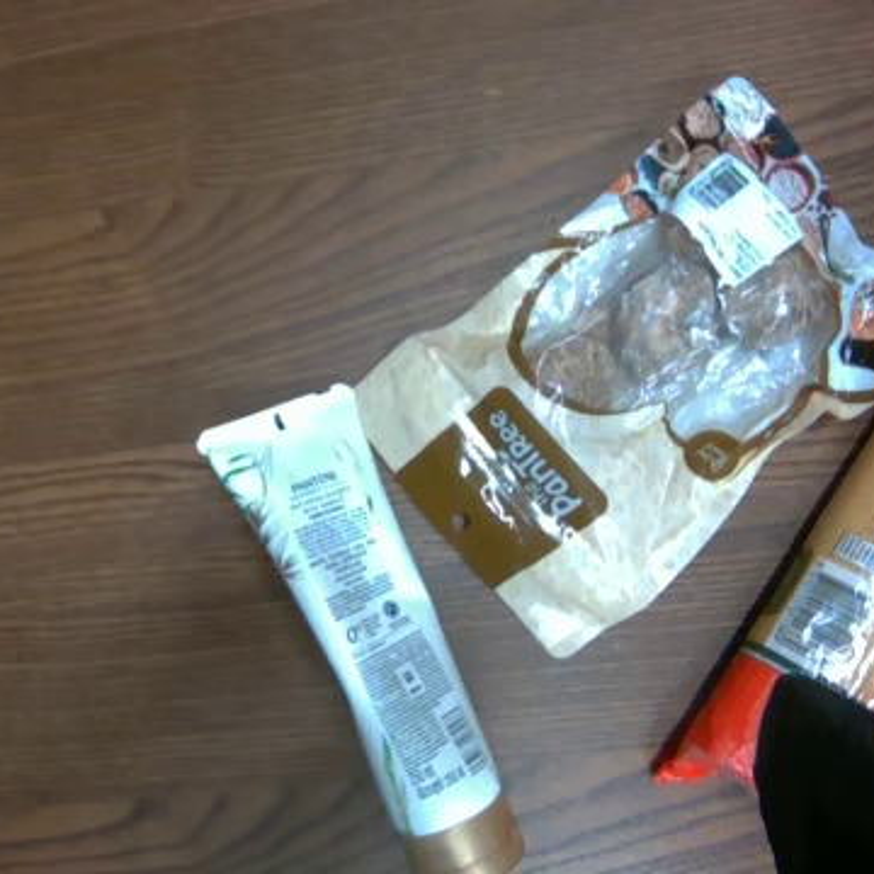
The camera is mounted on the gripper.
Compared with the tube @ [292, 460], is the packet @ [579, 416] further right or left in the photo?
right
Is the packet too wide for gripper fingers that max out at 0.2 m? Answer yes or no.
No.
